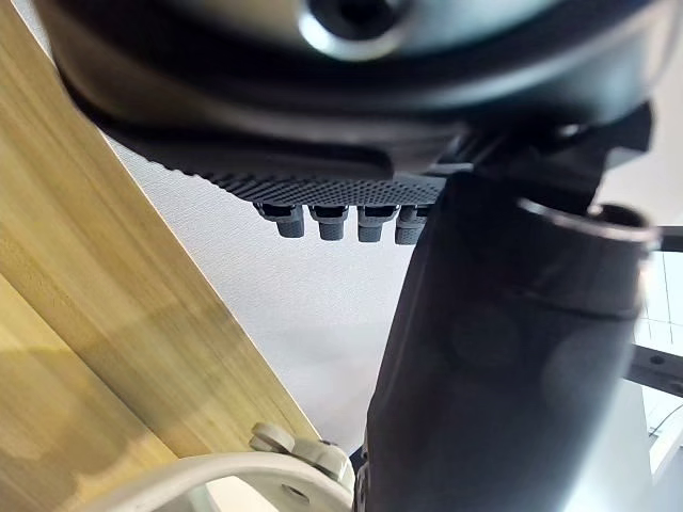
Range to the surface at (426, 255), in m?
Roughly 0.06 metres.
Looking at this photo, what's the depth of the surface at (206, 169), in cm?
Roughly 7 centimetres.
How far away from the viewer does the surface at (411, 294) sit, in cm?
Roughly 7 centimetres.
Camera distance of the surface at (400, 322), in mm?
Roughly 67 millimetres.
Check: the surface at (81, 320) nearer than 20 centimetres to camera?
Yep.
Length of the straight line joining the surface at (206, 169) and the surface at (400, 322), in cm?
Roughly 5 centimetres.
